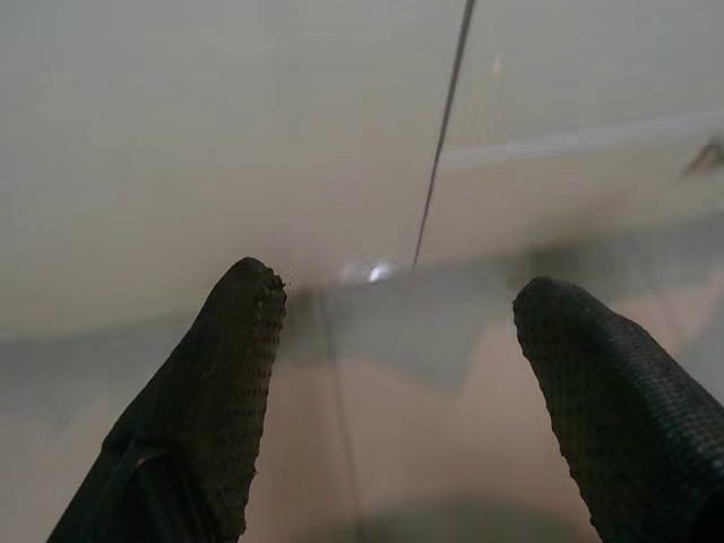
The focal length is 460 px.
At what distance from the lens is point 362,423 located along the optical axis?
637 mm

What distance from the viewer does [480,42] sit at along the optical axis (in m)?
0.331

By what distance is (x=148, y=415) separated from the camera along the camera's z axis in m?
0.061

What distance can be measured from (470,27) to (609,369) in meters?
0.310

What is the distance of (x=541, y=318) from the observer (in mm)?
92

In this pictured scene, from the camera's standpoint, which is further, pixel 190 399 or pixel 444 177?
pixel 444 177

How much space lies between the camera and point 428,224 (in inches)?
23.07

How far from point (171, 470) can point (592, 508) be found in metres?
0.064

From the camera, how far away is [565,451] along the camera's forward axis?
83 millimetres

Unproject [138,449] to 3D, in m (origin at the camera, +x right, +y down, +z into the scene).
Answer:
(-0.029, 0.023, 0.058)

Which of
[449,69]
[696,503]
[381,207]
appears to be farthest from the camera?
[381,207]

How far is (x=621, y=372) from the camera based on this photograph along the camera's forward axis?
2.62 inches

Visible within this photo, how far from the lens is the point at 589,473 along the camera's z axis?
0.239 ft

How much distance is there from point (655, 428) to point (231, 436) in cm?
5.9

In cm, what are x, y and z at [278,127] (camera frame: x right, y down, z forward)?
(-7.0, -11.6, 37.2)

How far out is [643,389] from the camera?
6.3 centimetres

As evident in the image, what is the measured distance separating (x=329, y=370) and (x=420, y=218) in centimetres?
25.7

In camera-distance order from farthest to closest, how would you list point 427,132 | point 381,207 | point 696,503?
point 381,207 > point 427,132 > point 696,503

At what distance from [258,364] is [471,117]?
374 mm

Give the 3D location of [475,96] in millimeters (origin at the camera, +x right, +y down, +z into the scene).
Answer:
(91, -145, 383)

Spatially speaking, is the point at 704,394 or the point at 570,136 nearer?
the point at 704,394

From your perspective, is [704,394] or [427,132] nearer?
[704,394]
